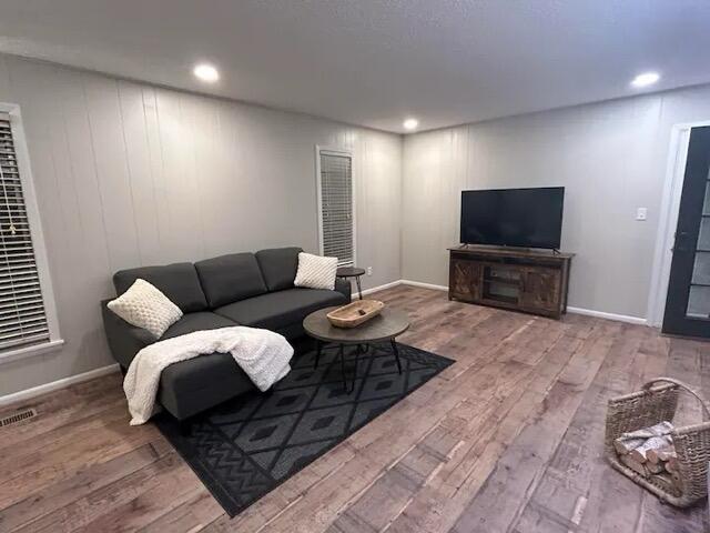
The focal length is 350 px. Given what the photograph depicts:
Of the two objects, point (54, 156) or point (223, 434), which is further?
point (54, 156)

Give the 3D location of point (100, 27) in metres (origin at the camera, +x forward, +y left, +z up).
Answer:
(2.08, 1.49, 1.40)

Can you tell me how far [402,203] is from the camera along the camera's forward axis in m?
5.80

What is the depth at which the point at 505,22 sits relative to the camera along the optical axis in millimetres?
2074

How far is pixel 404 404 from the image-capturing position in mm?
2475

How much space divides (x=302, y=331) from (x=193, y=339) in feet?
3.62

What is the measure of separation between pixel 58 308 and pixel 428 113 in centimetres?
409

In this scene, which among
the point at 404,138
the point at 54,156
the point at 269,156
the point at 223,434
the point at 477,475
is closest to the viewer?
the point at 477,475

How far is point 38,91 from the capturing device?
2553 mm

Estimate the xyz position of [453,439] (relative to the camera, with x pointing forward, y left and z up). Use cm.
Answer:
(211, -58, -103)

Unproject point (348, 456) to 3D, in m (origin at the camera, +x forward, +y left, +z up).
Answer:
(1.98, 0.03, -1.06)

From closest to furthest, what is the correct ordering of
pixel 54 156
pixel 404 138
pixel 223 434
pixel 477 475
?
pixel 477 475 → pixel 223 434 → pixel 54 156 → pixel 404 138

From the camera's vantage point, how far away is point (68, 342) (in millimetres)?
2818

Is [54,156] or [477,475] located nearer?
[477,475]

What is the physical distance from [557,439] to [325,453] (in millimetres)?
1365

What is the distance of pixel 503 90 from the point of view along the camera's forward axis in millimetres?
3369

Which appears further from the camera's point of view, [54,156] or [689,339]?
[689,339]

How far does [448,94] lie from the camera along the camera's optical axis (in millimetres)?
3484

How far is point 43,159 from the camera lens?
8.58 ft

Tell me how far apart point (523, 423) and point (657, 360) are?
5.80 ft

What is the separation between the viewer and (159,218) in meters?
3.23

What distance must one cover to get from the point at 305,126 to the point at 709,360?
460 centimetres

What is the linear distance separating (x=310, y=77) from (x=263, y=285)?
1.99 m
